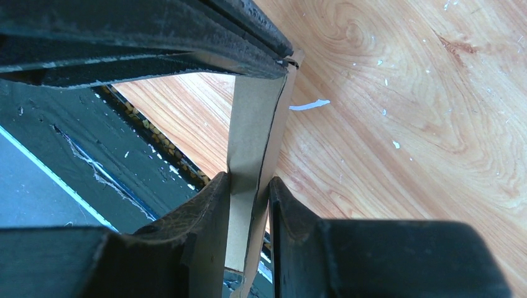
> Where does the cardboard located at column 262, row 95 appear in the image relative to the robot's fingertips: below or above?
The cardboard located at column 262, row 95 appears above the robot's fingertips in the image.
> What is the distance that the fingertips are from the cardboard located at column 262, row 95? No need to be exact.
5 cm from the fingertips.
